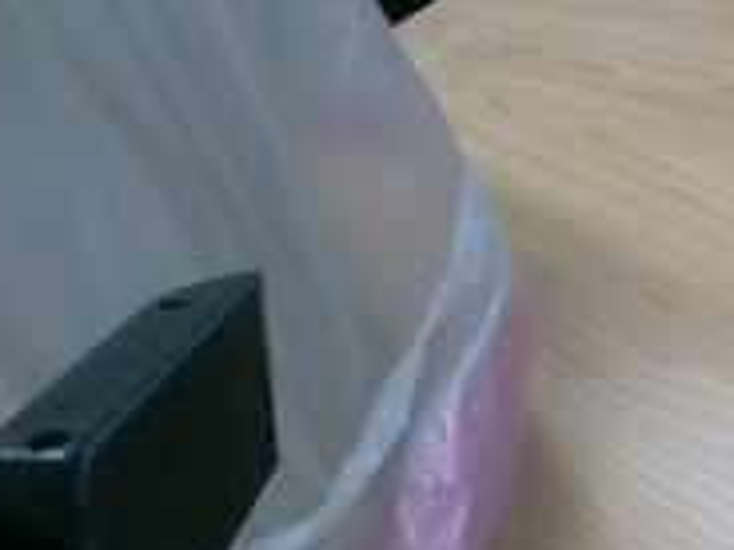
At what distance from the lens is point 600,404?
288mm

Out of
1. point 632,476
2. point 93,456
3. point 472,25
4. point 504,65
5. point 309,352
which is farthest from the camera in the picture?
point 472,25

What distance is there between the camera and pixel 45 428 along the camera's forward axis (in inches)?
2.79

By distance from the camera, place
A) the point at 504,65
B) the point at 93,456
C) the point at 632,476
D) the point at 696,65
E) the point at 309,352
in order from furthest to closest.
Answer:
the point at 504,65 > the point at 696,65 > the point at 632,476 > the point at 309,352 > the point at 93,456

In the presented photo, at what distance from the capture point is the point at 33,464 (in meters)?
0.067

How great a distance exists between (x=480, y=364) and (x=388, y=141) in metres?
0.059

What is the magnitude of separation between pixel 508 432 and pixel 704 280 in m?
0.135

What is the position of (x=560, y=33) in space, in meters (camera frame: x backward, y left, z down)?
(-0.538, -0.123, -0.153)

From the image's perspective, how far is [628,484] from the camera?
10.19 inches

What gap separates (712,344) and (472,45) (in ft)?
1.129

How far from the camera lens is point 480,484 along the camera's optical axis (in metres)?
0.213

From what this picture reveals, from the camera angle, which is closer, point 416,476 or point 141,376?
point 141,376

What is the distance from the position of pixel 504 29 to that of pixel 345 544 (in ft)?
1.481

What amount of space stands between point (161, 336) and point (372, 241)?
0.125 metres

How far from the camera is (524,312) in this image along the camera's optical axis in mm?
229

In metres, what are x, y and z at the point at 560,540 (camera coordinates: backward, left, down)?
(-0.254, -0.058, 0.080)

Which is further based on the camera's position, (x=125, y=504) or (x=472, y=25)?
(x=472, y=25)

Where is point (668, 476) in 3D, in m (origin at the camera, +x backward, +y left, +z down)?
(-0.254, -0.092, 0.062)

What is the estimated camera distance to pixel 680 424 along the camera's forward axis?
0.267 m

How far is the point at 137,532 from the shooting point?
0.242ft

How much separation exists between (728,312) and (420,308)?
5.54 inches

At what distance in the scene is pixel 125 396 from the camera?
75 mm

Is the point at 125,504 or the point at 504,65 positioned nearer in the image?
the point at 125,504
